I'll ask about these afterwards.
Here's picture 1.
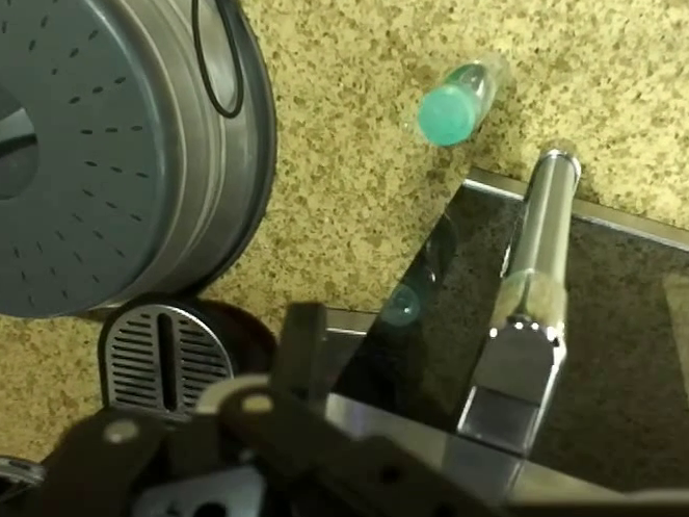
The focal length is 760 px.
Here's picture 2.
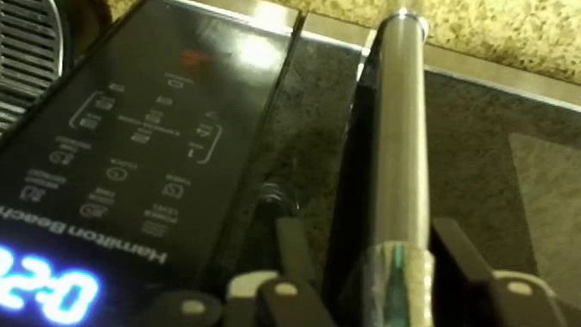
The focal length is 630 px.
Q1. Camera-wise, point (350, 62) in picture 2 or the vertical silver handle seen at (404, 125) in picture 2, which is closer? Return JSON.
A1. {"answer": "vertical silver handle seen at (404, 125) in picture 2"}

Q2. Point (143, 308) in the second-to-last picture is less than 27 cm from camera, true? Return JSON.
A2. {"answer": false}

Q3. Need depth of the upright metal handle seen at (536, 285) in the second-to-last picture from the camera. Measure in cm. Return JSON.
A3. {"answer_cm": 20.5}

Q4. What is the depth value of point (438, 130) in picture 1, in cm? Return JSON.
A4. {"answer_cm": 31.3}

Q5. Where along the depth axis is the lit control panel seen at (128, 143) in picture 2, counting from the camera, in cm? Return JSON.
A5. {"answer_cm": 21.2}

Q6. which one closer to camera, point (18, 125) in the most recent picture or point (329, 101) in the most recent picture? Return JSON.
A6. {"answer": "point (18, 125) in the most recent picture"}

